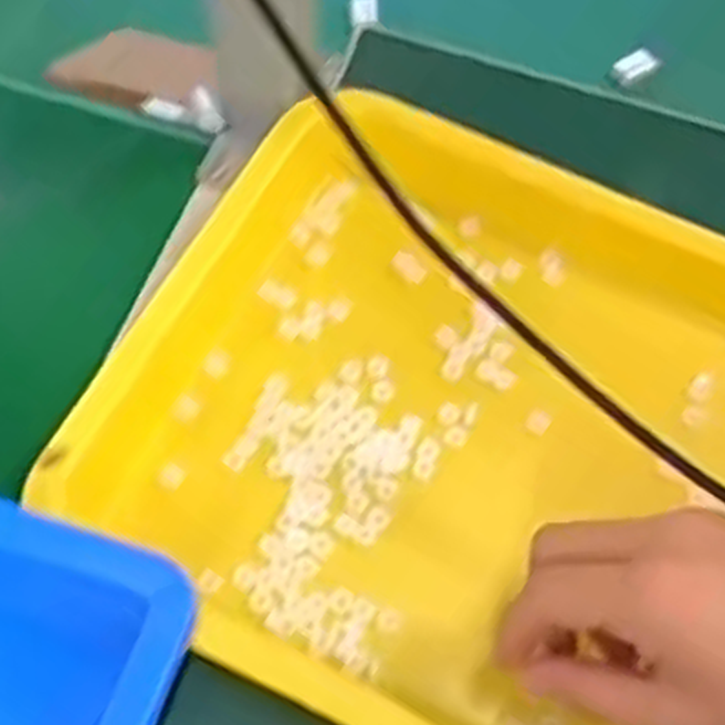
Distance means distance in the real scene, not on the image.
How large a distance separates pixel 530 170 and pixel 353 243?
0.284ft

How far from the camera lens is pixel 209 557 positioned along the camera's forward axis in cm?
45.0

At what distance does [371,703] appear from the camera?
0.403 meters

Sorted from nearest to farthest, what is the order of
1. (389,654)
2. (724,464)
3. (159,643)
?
(159,643), (389,654), (724,464)

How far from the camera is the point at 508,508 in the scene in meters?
0.470

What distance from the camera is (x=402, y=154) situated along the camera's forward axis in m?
0.539

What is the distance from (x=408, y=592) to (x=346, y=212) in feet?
0.591

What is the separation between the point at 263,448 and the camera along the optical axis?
47.7cm

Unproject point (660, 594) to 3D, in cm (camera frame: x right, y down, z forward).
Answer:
(9.3, 7.2, 35.0)

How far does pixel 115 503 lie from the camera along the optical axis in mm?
445

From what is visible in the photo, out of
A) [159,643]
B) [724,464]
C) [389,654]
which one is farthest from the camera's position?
[724,464]

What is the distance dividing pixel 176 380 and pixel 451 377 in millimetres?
117

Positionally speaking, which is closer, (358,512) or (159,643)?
(159,643)

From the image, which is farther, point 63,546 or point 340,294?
point 340,294

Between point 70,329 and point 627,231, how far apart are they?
0.560 metres

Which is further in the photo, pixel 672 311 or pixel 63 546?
pixel 672 311

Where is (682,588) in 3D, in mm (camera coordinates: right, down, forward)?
(99, 70, 350)

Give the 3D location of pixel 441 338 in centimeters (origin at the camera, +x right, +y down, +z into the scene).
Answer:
(3.5, -1.0, 50.5)

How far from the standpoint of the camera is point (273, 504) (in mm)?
465

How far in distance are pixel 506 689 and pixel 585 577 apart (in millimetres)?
90

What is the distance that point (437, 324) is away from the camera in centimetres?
50.9

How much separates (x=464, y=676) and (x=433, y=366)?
13.5 cm

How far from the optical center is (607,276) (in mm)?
518
